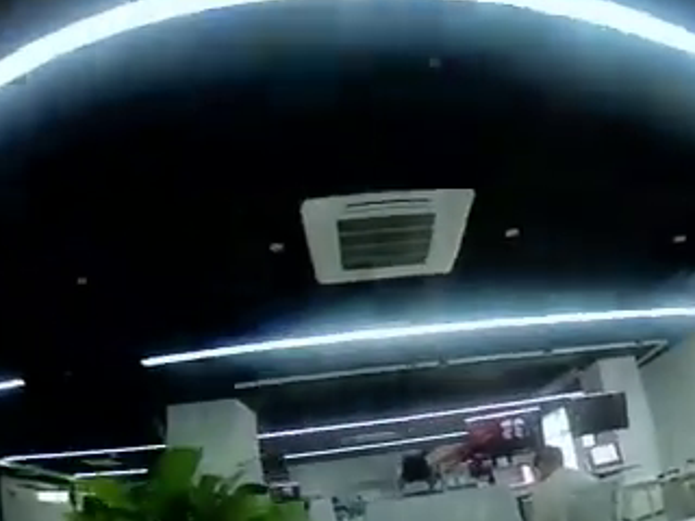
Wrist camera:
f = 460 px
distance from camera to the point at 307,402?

535.1 cm

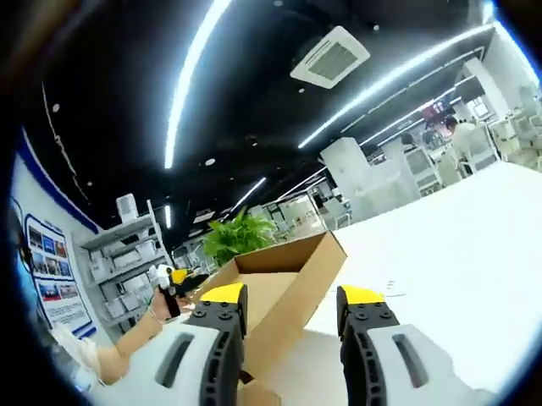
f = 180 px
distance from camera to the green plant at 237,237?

74.9 cm

